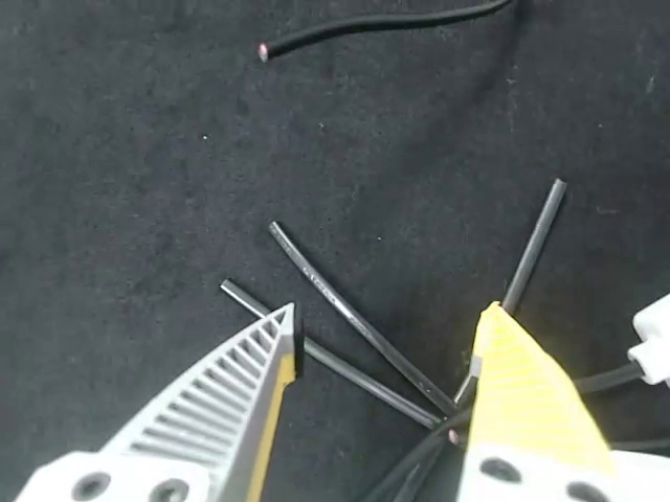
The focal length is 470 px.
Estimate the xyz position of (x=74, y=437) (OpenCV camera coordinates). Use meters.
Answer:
(-0.088, 0.068, 0.169)

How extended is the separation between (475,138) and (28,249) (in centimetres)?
17.3

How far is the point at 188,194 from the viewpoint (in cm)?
18.0

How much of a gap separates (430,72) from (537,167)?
0.05m

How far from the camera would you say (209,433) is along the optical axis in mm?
84

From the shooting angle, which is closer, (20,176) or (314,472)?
(314,472)

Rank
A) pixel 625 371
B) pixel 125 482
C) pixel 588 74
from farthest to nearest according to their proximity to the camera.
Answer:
pixel 588 74 → pixel 625 371 → pixel 125 482

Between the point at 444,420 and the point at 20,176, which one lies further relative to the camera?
the point at 20,176

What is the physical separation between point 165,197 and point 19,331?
0.242ft

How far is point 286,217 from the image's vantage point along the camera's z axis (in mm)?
174

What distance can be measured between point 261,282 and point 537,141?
11.1 centimetres

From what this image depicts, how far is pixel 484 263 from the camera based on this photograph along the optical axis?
16.5cm

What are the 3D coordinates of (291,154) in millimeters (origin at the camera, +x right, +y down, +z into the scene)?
(-12, -34, 178)

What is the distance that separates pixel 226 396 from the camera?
9.3 centimetres

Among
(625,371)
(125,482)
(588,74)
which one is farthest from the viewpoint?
(588,74)

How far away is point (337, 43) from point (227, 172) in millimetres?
65

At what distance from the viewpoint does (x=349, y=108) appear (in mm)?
179

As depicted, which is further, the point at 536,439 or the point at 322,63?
the point at 322,63

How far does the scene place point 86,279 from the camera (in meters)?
0.18

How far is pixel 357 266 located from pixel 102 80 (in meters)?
0.13

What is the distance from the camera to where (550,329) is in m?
0.16

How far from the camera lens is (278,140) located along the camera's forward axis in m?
0.18

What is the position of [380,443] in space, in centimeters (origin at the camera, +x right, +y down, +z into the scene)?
(1.9, 6.6, 15.8)
